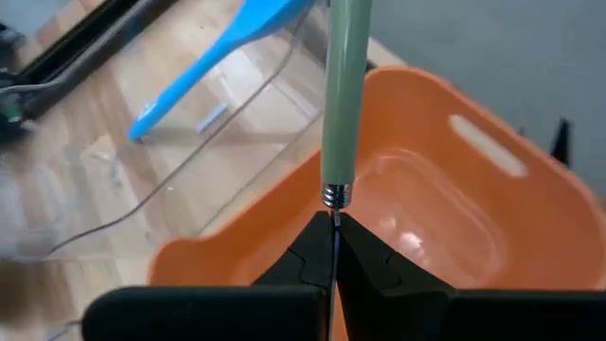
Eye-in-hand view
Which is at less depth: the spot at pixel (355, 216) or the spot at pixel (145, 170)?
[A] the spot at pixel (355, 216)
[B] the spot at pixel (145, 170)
A
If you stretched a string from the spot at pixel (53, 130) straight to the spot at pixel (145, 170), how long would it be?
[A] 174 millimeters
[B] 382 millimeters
A
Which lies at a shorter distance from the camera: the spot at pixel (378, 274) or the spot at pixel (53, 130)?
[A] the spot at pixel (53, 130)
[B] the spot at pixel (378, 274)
B
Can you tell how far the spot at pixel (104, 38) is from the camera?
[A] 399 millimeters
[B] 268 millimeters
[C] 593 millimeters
A
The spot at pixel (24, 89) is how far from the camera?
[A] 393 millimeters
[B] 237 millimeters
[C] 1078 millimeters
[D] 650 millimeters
A
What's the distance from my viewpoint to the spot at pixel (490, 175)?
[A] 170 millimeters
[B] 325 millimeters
A
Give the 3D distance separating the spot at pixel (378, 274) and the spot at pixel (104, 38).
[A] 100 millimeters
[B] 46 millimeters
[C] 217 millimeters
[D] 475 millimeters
D
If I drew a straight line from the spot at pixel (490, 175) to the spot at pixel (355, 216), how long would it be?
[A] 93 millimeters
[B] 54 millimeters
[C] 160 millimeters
A
